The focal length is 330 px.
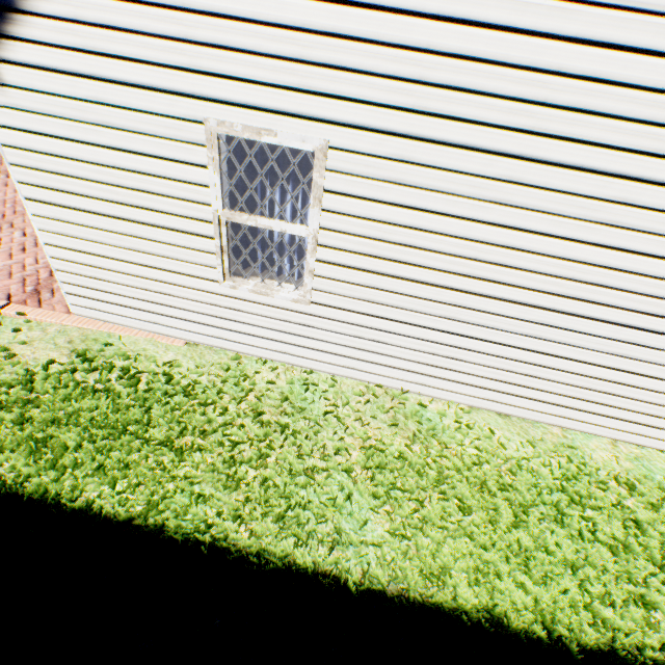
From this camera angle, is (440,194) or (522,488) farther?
(522,488)

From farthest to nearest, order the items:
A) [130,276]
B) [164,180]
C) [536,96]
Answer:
[130,276], [164,180], [536,96]

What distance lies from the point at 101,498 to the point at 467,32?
420 centimetres

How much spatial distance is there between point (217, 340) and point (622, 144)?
13.8 ft

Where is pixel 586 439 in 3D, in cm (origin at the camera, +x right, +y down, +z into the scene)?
(303, 127, 396)

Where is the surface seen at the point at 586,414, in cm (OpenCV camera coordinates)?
(294, 94, 384)

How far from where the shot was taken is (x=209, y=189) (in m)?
3.05

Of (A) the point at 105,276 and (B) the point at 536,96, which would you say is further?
(A) the point at 105,276

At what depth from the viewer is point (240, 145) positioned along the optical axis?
3080 mm

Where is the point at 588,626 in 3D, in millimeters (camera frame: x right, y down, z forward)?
(1875, 2148, 2434)

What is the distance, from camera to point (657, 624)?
2.50 metres

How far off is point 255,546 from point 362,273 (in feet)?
8.08

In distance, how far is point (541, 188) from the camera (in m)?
2.56

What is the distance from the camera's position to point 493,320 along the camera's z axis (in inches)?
131

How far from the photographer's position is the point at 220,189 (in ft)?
9.91

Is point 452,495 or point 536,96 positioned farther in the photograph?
point 452,495

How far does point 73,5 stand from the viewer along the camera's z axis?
2.41 m

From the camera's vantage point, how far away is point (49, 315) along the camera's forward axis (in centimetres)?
441

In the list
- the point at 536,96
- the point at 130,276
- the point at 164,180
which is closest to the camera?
the point at 536,96

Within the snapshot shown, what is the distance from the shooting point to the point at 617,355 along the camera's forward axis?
331 cm

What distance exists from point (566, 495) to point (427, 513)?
1549 millimetres

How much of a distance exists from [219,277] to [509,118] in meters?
2.92

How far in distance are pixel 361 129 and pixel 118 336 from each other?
148 inches
